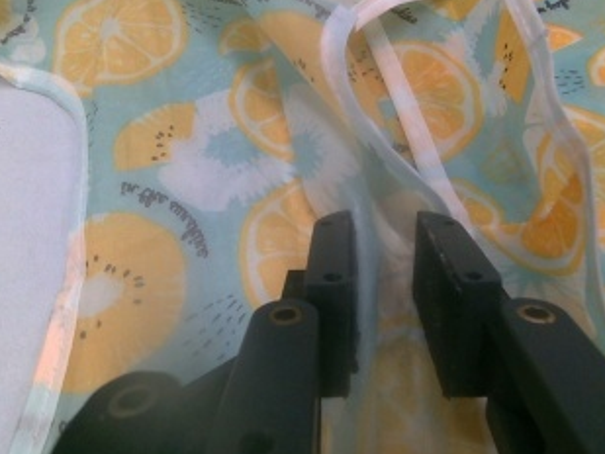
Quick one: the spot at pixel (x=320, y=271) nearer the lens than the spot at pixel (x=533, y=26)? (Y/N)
Y

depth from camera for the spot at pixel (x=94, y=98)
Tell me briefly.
Looks like 0.154 m.

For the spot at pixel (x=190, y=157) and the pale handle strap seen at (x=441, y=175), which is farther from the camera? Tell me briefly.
That would be the spot at pixel (x=190, y=157).

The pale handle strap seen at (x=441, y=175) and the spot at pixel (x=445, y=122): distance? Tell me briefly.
That's roughly 0.020 m.

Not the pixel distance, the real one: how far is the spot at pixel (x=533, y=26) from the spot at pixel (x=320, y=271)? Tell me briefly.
0.086 m or so.

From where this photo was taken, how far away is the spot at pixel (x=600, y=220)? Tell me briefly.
The spot at pixel (x=600, y=220) sits about 0.100 m away.

